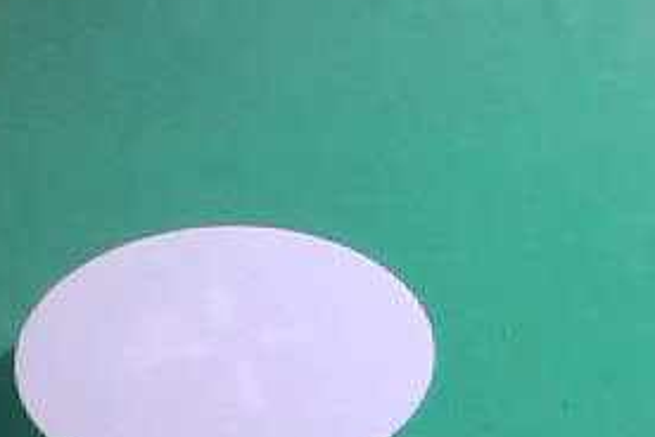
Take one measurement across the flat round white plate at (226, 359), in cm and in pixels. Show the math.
True size ≈ 12.0 cm
Edges: (15, 361), (433, 361)
Size in the image = 433 - 15 = 418 px
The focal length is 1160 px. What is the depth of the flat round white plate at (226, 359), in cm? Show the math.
Distance = focal length * true size / size in the image = 1160 * 12.0 / 418 = 33.3 cm
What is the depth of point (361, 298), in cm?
36.6
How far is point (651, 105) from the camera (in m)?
0.461
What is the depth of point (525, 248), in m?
0.391
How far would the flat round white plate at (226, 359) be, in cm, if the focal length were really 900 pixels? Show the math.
Distance = focal length * true size / size in the image = 900 * 12.0 / 418 = 25.8 cm
